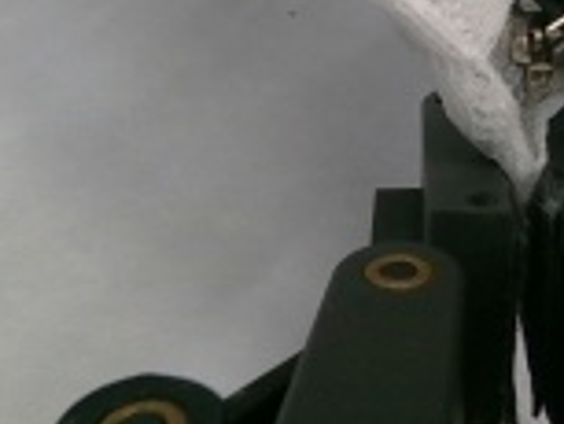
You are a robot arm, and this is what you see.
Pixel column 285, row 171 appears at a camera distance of 4.9 in.
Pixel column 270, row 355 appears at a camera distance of 4.7 in.
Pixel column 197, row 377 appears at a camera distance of 4.6 in.
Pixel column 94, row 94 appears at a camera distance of 4.7 in.
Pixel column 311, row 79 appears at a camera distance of 5.0 in.
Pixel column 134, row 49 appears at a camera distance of 4.8 in.
